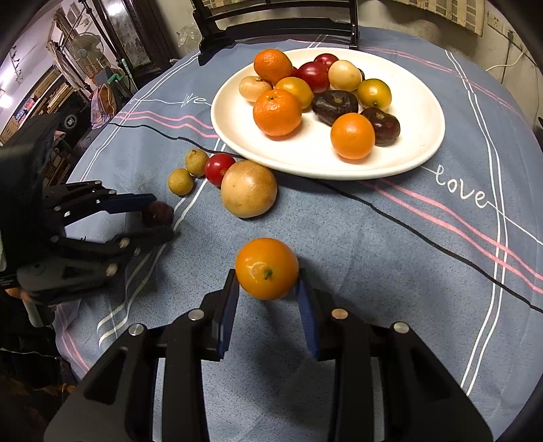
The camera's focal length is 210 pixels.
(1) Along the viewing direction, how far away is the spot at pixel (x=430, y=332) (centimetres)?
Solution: 9.9
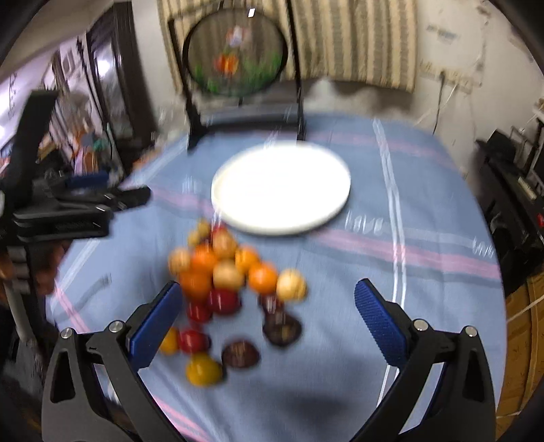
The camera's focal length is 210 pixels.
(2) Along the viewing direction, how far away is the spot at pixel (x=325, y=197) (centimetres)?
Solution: 36.1
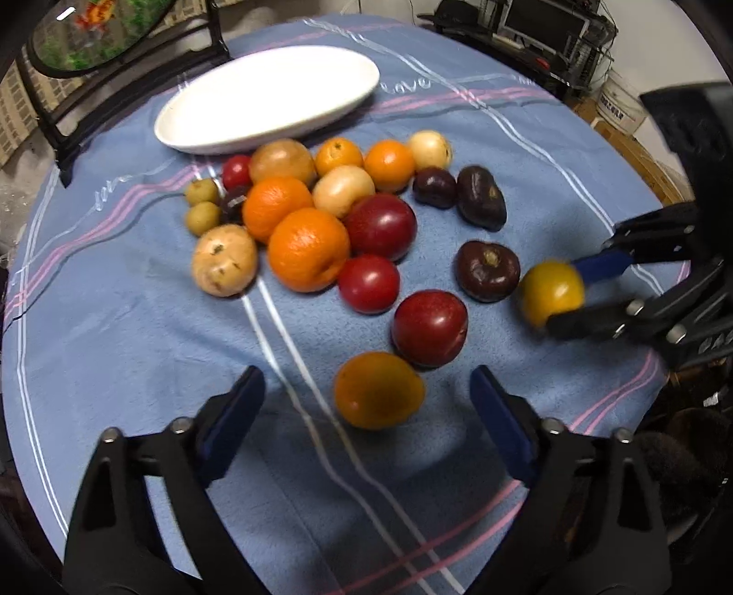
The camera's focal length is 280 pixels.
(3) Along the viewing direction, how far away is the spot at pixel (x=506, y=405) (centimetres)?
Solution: 8.0
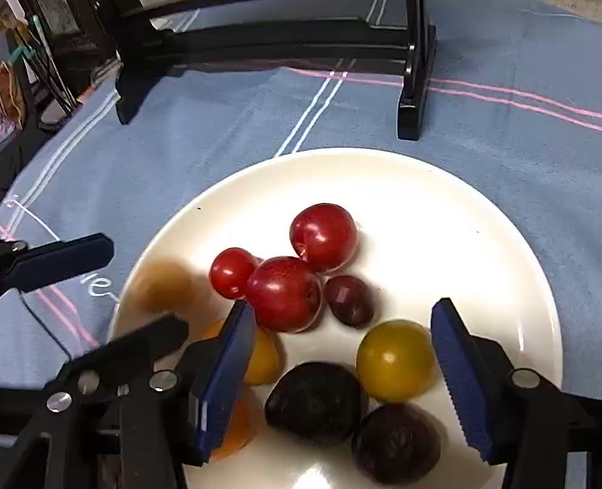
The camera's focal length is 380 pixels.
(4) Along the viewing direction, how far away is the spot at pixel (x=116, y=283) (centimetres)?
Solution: 27.5
